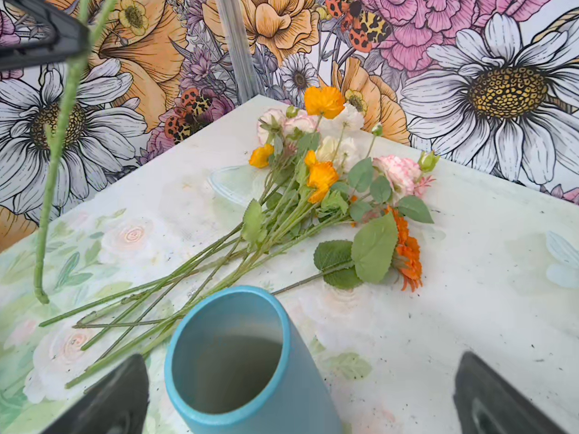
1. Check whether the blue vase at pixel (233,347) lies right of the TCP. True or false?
False
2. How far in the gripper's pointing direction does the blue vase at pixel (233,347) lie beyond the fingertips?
3.6in
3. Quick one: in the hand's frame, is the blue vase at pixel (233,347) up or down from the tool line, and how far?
Down 4.2in
